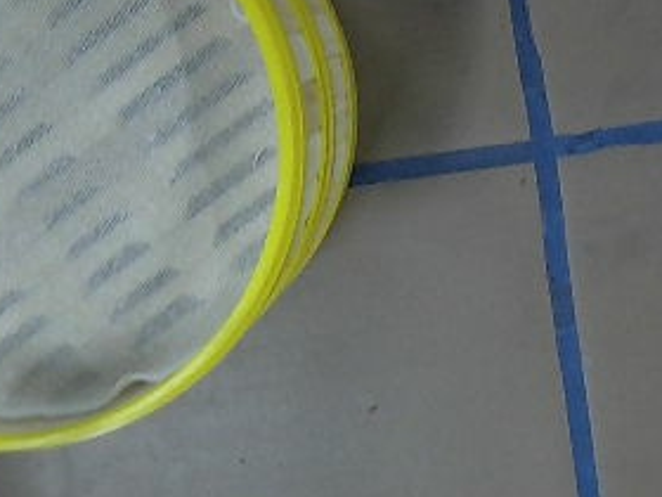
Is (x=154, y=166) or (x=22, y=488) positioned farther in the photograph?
(x=22, y=488)

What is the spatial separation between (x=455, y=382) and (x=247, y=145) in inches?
6.47

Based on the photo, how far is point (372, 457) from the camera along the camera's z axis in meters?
0.52

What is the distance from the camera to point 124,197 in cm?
41.9

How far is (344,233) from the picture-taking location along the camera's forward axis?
0.50 meters

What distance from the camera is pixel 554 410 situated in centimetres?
50.0

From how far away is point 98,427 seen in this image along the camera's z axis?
15.74 inches

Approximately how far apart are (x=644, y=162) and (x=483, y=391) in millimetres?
128

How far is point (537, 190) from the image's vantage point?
1.575 ft

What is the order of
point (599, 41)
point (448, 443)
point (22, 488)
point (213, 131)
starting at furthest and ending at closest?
point (22, 488) > point (448, 443) > point (599, 41) > point (213, 131)

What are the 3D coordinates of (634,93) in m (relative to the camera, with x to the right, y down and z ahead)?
(0.131, -0.067, 0.464)

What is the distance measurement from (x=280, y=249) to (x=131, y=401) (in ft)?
0.26

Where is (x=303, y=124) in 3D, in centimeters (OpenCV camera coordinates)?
(-0.9, -4.2, 37.2)

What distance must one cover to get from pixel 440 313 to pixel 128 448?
0.16m

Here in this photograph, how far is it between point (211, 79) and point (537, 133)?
151 millimetres

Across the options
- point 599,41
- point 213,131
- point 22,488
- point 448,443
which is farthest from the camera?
point 22,488

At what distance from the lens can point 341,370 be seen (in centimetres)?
51.2

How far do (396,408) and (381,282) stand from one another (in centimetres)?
6.0

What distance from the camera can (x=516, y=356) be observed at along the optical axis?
1.632ft

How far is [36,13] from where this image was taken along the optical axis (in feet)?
1.34

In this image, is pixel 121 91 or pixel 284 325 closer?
pixel 121 91

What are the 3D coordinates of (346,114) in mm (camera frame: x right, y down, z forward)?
(6, -56, 461)

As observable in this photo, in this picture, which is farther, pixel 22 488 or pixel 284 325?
pixel 22 488
